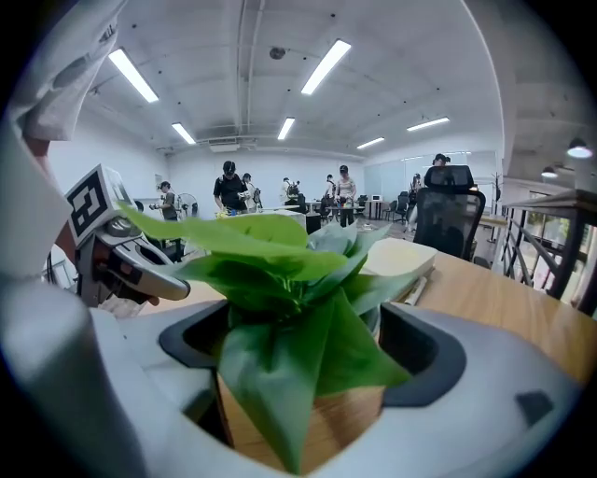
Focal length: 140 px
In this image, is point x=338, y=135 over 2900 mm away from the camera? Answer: Yep
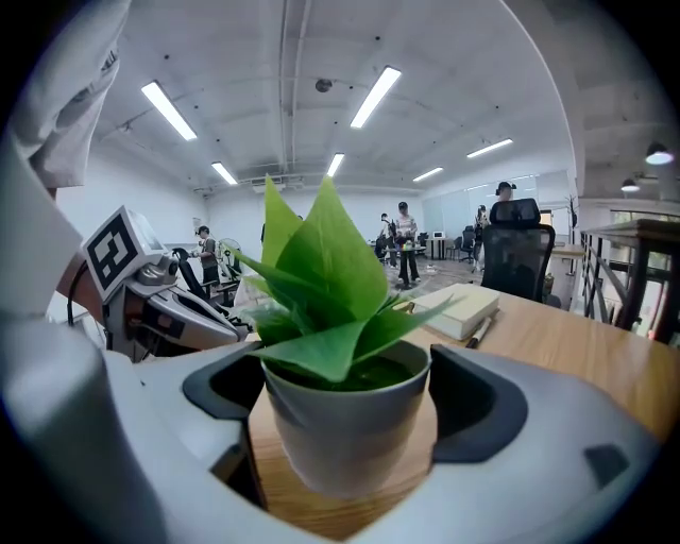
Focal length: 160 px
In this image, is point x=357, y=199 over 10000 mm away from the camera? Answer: Nope
